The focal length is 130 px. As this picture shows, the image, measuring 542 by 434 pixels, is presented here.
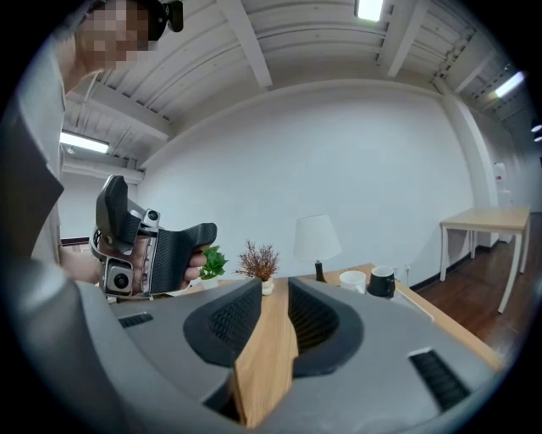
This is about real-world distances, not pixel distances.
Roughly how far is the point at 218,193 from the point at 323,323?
60.69 inches

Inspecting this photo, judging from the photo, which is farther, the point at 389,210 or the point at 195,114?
the point at 195,114

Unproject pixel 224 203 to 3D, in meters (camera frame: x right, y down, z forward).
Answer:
(-0.523, -0.133, 1.388)

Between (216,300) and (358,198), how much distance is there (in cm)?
125.4

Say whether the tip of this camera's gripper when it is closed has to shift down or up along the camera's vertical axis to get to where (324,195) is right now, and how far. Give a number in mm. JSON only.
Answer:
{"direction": "up", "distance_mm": 235}

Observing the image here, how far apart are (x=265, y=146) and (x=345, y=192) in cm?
92.1

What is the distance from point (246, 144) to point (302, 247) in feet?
4.284

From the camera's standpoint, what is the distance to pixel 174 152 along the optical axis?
168.6cm

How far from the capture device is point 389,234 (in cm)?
90.9

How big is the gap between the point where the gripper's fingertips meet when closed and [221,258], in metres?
0.719

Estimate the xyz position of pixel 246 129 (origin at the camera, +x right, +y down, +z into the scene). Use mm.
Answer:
(-285, -1013, 1316)

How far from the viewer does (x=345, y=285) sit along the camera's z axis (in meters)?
0.309

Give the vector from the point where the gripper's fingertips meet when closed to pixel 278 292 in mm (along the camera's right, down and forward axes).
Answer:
(43, 344, 489)

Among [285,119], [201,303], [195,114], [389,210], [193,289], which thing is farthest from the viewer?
[195,114]

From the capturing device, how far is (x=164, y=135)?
1479mm

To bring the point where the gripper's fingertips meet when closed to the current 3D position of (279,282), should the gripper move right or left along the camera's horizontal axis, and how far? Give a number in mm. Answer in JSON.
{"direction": "right", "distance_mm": 54}

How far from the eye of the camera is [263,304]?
1.677ft

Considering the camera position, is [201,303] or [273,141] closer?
[201,303]

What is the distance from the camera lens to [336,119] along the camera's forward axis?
1049mm

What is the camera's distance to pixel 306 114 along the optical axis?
1131 millimetres

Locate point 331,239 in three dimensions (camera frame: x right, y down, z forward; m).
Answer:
(0.238, 0.094, 0.471)

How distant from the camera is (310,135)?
3.690 feet

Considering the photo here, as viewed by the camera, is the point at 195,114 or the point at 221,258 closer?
the point at 221,258

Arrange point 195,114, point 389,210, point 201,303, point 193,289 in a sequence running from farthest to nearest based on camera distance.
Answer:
point 195,114 → point 389,210 → point 193,289 → point 201,303

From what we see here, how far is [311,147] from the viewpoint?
3.684 feet

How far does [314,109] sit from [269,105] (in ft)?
1.749

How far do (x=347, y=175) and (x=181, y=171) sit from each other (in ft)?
6.983
